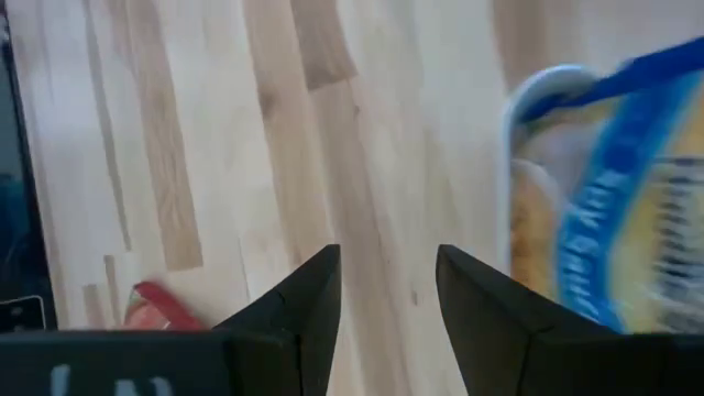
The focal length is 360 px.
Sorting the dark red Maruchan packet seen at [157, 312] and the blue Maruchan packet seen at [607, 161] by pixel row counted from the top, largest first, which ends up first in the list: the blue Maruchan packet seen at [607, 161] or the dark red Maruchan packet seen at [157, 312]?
the dark red Maruchan packet

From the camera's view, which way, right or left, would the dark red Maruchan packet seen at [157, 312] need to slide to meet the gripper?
right

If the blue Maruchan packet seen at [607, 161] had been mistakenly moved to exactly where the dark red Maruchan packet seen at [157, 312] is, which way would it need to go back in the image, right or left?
right

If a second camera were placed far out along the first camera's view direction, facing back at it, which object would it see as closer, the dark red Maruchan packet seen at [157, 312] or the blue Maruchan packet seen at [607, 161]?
the dark red Maruchan packet

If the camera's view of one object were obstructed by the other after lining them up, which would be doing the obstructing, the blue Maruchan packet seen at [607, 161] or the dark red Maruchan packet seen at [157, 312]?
the blue Maruchan packet

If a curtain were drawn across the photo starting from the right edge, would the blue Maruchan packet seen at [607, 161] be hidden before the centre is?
yes

